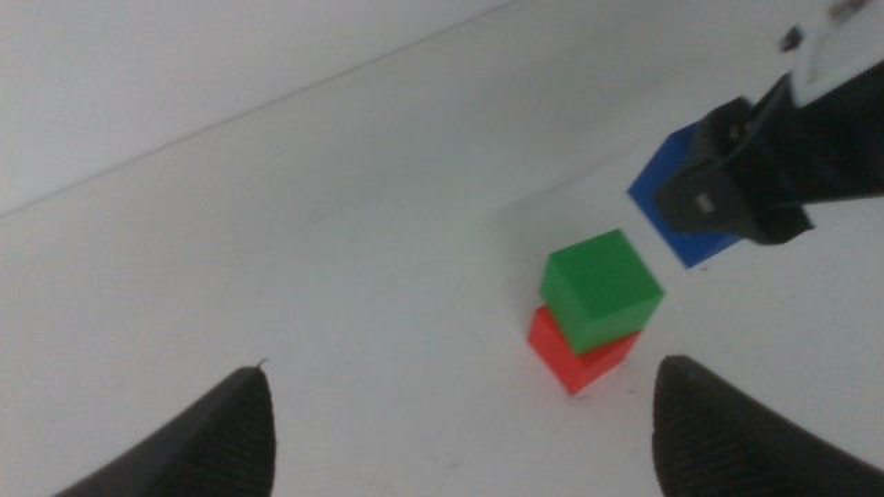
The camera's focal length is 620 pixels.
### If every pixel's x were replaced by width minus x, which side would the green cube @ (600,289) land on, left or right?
left

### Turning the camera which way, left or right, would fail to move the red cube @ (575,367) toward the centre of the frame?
left

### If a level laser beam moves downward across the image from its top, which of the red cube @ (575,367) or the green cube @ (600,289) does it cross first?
the green cube

